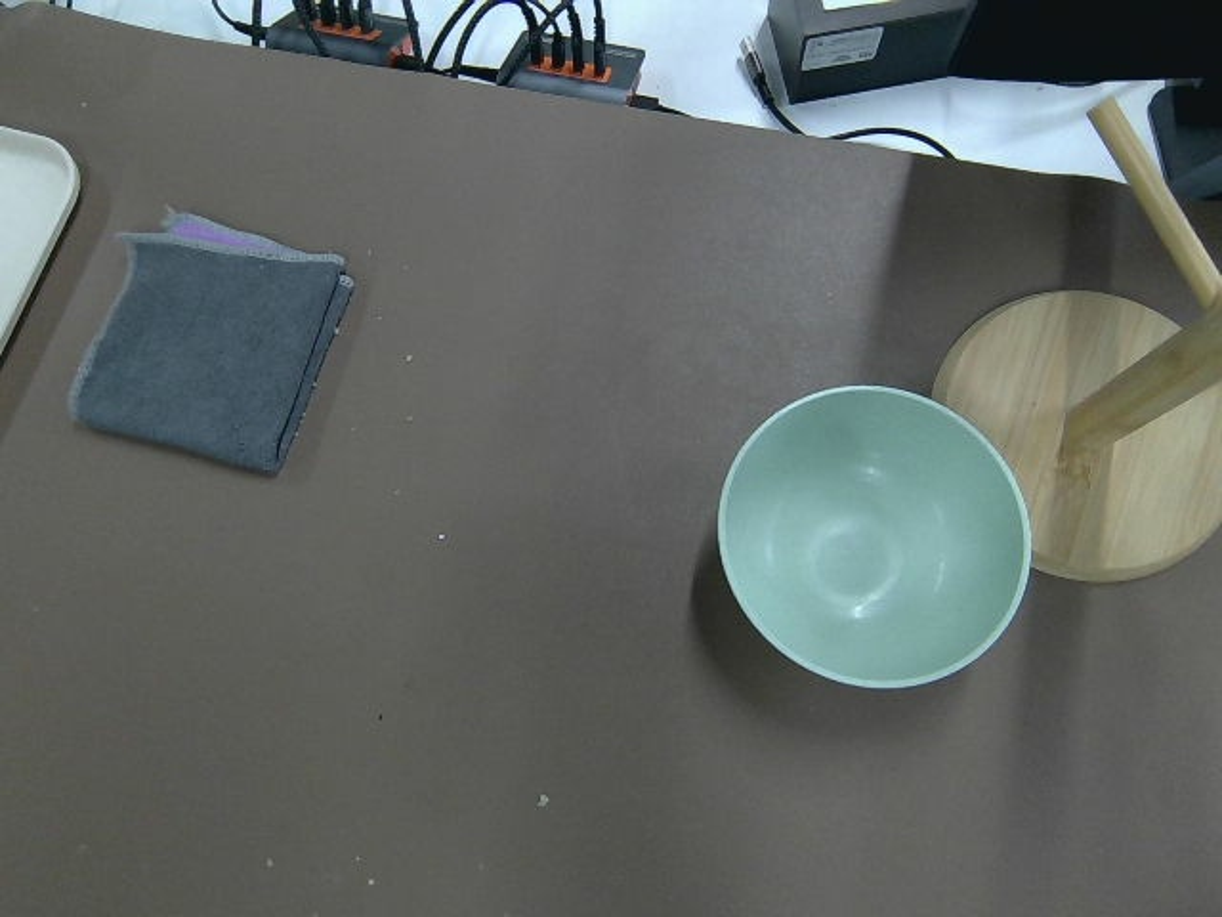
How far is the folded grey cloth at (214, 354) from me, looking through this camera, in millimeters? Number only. 483
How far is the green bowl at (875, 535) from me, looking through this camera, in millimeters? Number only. 433
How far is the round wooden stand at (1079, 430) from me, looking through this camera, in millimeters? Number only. 425
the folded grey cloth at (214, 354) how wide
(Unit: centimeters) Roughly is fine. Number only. 13
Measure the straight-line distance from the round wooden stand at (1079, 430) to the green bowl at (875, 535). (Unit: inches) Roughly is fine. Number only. 4
